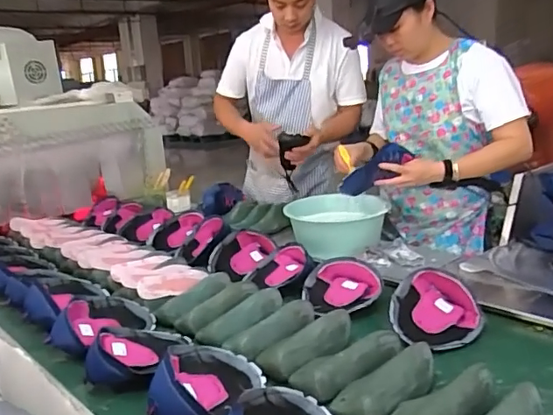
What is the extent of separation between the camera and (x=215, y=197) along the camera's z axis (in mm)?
2055

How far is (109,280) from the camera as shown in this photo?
1431 mm

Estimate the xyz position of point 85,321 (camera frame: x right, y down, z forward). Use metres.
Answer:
(-0.431, 0.257, 1.150)

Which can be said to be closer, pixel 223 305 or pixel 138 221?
pixel 223 305

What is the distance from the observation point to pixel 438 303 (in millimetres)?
1161

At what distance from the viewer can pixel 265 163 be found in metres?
1.986

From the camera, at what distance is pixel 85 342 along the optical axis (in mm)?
1099

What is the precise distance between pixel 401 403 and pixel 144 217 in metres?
1.356

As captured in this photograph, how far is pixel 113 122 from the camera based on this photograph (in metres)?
2.280

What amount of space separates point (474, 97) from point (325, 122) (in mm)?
665

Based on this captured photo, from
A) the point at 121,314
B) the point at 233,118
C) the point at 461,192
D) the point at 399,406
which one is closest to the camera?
the point at 399,406

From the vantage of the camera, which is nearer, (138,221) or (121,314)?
(121,314)

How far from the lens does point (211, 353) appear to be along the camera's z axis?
966mm

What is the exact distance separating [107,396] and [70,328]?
20.5 cm

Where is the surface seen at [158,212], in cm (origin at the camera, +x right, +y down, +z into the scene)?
(-44.3, 1.8, 195.6)

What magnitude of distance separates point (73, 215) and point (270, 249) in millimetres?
1089

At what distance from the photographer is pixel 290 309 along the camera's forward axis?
1.099 meters

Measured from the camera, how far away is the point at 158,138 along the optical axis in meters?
2.493

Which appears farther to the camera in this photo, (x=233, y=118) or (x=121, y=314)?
(x=233, y=118)

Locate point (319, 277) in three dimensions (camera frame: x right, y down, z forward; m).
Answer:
(0.107, 0.174, 1.317)

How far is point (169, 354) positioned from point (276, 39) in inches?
52.85

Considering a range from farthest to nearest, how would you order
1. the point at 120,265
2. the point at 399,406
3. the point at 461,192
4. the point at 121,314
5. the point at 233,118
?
the point at 233,118
the point at 461,192
the point at 120,265
the point at 121,314
the point at 399,406

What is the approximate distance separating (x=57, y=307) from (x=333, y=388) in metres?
0.691
